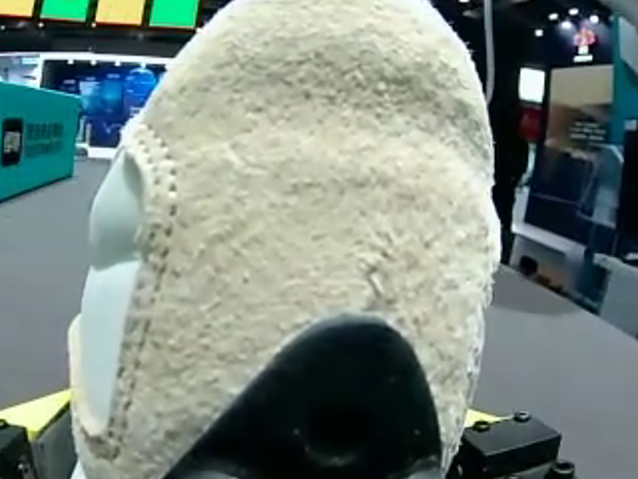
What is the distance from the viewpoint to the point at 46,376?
0.440 ft

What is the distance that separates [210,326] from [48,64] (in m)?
6.524

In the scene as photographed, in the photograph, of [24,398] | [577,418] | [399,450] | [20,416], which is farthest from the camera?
[577,418]

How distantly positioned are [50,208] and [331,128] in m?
0.448

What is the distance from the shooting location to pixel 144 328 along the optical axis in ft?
0.172

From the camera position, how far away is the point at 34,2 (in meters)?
4.255

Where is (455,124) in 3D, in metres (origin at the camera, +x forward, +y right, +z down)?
(0.063, 0.022, -0.018)

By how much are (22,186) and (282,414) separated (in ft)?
1.757

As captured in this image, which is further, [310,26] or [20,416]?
[20,416]

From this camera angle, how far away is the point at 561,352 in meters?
0.251

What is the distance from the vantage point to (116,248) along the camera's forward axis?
2.25 inches

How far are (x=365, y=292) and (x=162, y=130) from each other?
0.119 ft

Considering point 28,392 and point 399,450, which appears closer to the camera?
point 399,450

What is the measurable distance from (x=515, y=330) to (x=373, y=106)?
27.4cm

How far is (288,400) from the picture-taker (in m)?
0.051

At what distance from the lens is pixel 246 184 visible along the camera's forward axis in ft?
0.181

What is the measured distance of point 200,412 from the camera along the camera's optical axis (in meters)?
0.052

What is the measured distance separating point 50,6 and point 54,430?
656.4 cm

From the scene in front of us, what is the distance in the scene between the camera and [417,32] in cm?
5.9

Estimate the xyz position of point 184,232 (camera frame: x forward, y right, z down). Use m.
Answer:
(0.053, -0.018, -0.001)

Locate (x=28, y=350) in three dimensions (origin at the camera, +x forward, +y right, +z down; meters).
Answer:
(0.146, -0.123, 0.048)

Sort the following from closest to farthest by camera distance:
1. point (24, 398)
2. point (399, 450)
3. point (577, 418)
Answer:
point (399, 450)
point (24, 398)
point (577, 418)
